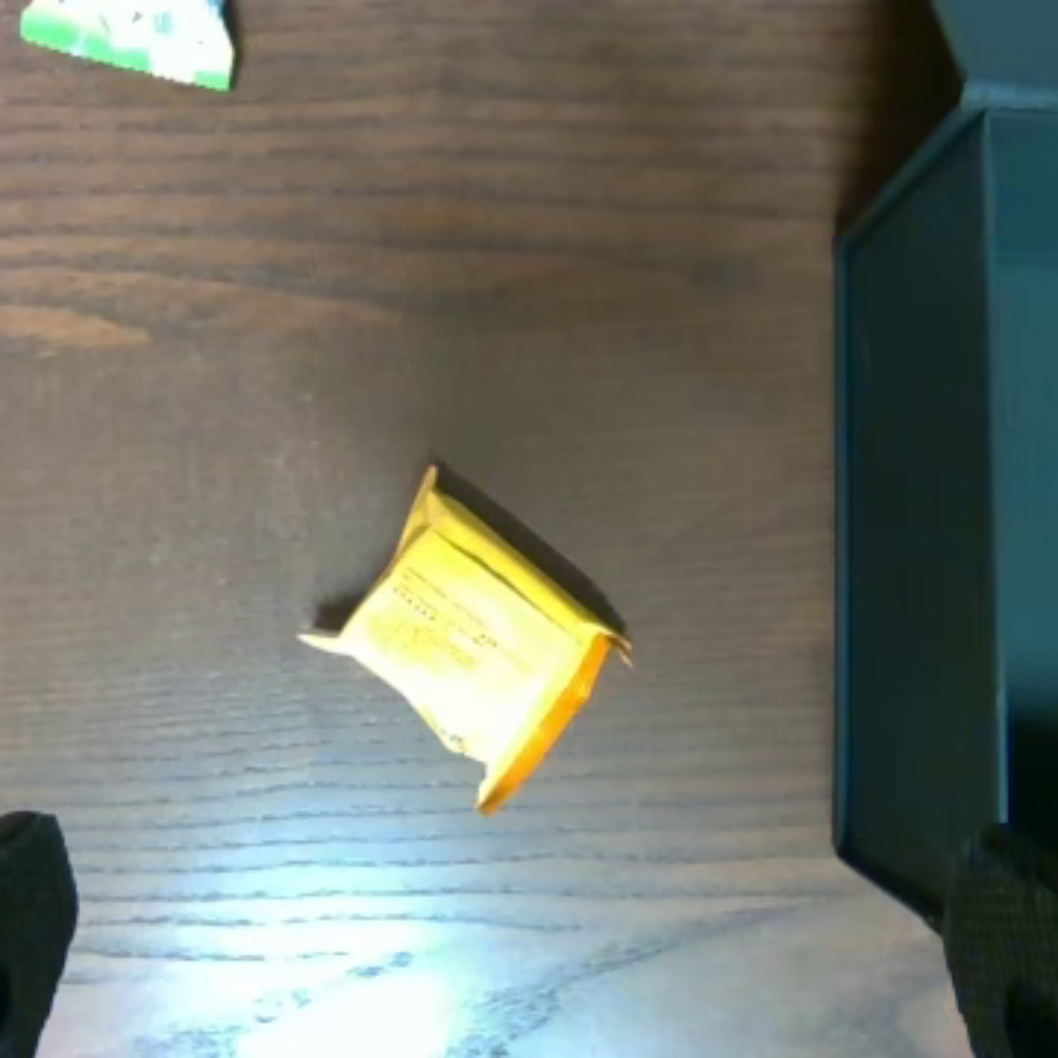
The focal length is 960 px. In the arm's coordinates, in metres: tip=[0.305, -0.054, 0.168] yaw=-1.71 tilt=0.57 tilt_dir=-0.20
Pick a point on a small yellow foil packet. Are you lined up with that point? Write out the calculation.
Small yellow foil packet: pixel (468, 630)
Going straight down, the gripper lands at: (478, 728)
Offset right in the image ≈ -0.002 m
Offset up in the image ≈ 0.025 m
Image right, in the arm's axes = (cos(yaw), sin(yaw)) = (cos(-1.71), sin(-1.71)) = (-0.139, -0.990)
Image up, in the arm's axes = (-sin(yaw), cos(yaw)) = (0.990, -0.139)
Move = offset right * image right + offset up * image up = -0.002 * (-0.139, -0.990) + 0.025 * (0.990, -0.139) = (0.025, -0.001) m
Target = tip + move = (0.305, -0.054) + (0.025, -0.001) = (0.330, -0.055) m
Length of the move = sqrt(0.025^2 + (-0.001)^2) = 0.025 m
Lined up (within 0.02 m)? 0.025 >= 0.02, so no
